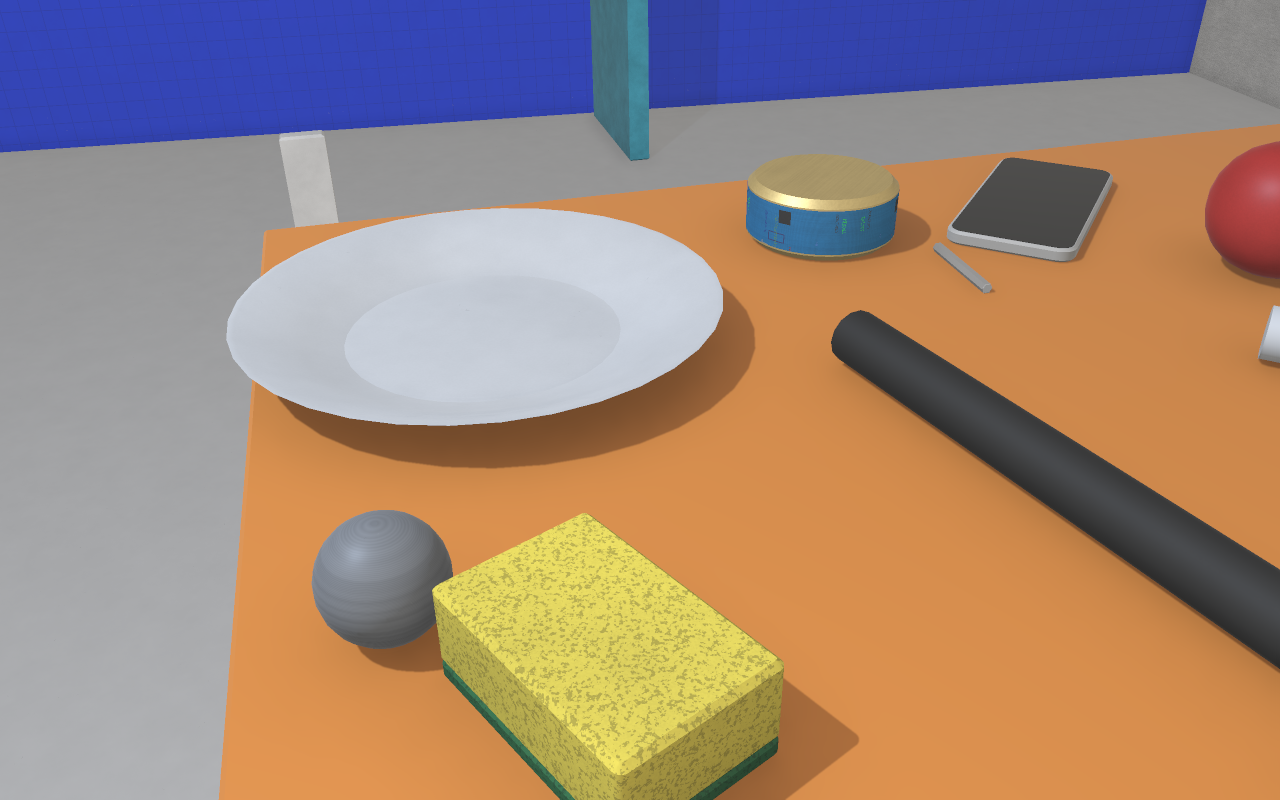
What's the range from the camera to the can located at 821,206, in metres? 0.578 metres
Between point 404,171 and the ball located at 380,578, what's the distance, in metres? 2.748 metres
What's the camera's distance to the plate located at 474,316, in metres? 0.534 metres
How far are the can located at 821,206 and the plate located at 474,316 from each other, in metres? 0.194 metres
